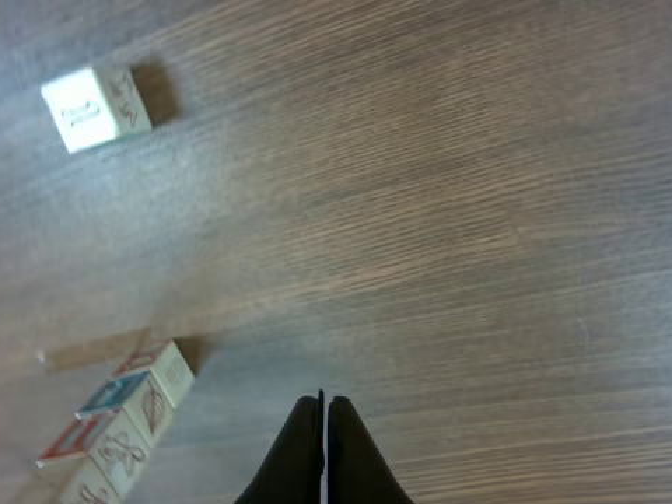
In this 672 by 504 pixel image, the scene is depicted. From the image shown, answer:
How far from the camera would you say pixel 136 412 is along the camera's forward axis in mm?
224

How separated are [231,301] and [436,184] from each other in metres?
0.129

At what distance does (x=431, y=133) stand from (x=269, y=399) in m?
0.182

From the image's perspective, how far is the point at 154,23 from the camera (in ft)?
0.679

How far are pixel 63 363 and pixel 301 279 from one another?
175 mm

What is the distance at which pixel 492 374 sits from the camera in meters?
0.253

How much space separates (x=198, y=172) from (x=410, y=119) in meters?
0.109

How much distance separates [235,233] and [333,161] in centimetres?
6.5

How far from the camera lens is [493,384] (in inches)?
10.05

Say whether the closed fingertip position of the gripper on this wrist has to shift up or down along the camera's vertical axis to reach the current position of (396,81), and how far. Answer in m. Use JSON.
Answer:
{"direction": "up", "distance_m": 0.111}

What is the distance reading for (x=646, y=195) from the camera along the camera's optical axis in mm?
208

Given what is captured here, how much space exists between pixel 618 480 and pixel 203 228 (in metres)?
0.280

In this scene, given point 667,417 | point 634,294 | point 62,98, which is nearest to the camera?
point 62,98

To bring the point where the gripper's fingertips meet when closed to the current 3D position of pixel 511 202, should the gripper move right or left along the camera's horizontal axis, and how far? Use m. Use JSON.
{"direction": "right", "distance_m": 0.086}

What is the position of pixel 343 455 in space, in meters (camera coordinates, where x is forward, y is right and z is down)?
(0.067, 0.001, 0.030)

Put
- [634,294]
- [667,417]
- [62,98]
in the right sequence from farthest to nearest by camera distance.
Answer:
[667,417], [634,294], [62,98]

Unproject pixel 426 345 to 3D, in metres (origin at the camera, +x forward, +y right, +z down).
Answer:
(0.251, 0.050, 0.051)

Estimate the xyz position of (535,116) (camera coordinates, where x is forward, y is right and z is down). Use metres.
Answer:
(0.202, 0.088, -0.060)

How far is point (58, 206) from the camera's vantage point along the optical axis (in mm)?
248

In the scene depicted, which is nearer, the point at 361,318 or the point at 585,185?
the point at 585,185

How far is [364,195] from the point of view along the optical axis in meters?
0.225

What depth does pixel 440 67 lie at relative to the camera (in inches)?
7.86

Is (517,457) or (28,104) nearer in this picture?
(28,104)

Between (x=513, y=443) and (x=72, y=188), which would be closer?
(x=72, y=188)

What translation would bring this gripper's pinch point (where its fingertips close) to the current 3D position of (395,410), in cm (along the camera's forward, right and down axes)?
(17.6, 3.8, 6.0)

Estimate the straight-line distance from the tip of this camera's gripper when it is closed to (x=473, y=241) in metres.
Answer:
0.155

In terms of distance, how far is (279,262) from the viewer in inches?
9.61
